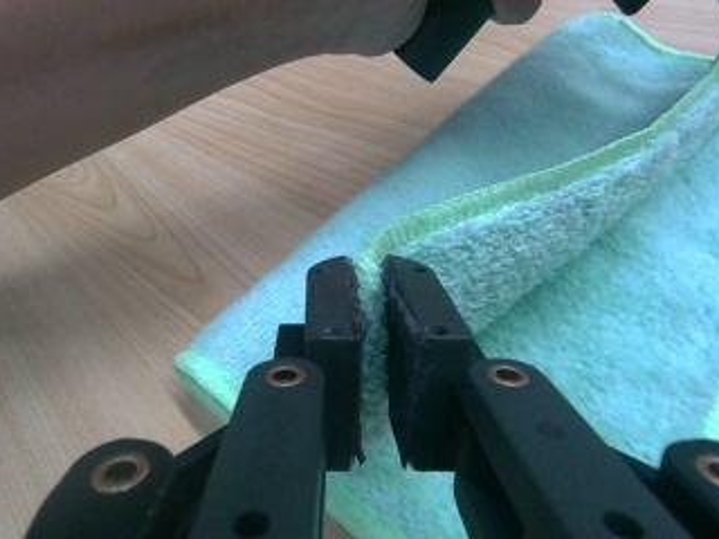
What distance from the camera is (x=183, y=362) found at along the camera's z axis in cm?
15.3

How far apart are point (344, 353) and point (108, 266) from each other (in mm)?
165

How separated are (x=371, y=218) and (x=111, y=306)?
0.358 ft

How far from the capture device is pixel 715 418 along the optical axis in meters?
0.132

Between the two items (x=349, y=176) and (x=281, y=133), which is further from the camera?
(x=281, y=133)

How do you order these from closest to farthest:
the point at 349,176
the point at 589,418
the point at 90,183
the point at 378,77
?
the point at 589,418 → the point at 349,176 → the point at 90,183 → the point at 378,77

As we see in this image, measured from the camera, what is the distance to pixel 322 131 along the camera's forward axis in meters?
0.253

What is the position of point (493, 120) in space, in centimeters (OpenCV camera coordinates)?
(6.1, -6.9, 23.0)

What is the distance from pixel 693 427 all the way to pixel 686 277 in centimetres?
5.4

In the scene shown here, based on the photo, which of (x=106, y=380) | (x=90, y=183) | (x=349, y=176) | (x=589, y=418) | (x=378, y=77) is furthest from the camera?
(x=378, y=77)

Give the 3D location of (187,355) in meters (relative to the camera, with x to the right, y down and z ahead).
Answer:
(-0.056, 0.028, 0.154)

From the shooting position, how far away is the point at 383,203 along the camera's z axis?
0.663ft

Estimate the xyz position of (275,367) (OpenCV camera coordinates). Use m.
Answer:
(-0.013, 0.015, 0.072)

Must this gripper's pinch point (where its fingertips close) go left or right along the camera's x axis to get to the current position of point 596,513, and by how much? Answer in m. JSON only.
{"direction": "right", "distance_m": 0.022}

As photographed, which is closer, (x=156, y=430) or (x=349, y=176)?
(x=156, y=430)

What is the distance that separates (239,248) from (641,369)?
5.76 inches

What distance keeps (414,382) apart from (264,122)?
0.734ft

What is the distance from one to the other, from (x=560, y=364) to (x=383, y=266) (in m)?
0.076

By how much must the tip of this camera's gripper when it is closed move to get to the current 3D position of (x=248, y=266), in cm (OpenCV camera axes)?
(-4.5, -1.0, 7.9)

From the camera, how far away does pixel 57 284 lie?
0.199 metres

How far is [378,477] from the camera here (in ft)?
0.419

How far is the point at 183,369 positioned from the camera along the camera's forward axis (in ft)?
0.502

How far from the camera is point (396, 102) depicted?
0.861ft

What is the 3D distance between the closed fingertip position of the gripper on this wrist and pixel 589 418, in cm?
7.3

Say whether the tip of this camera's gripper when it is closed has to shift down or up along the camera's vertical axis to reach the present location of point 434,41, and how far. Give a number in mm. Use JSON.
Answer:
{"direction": "up", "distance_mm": 88}

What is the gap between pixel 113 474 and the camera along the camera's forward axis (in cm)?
5.3
